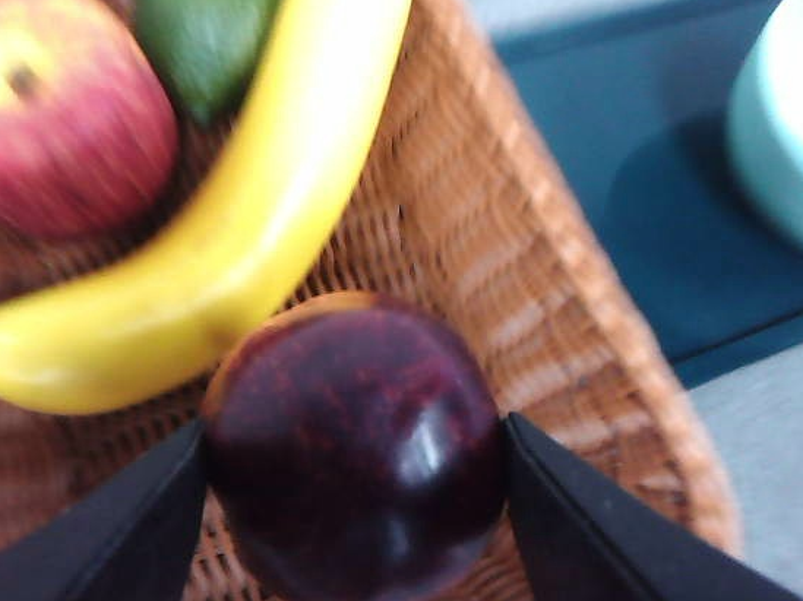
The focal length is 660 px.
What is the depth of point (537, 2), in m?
0.302
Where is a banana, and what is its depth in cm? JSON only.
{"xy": [101, 341], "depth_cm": 17.3}
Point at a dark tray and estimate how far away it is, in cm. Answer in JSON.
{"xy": [625, 91], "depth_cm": 28.6}
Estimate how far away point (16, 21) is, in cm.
18.6
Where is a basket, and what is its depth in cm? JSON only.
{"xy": [461, 224], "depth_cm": 21.9}
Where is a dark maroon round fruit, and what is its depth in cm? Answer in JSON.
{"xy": [354, 435], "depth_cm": 10.4}
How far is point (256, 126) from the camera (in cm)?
20.6
